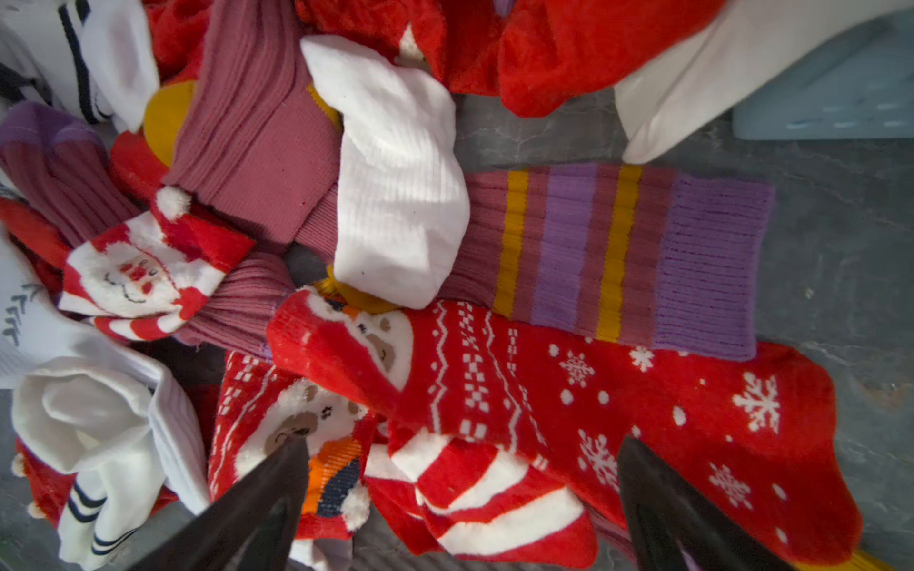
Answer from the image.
Turn the image upside down: which of the red snowflake sock at <544, 393> or the white sock at <404, 203> would now appear lower?

the white sock

If the robot finishes with the white sock at <404, 203> and moves on to the red snowflake sock at <544, 393>, is its sideways motion in the image to the left or right?

right

If this photo were mirrored horizontally, which would appear on the right, the white sock at <404, 203> or the red snowflake sock at <544, 393>?

the white sock

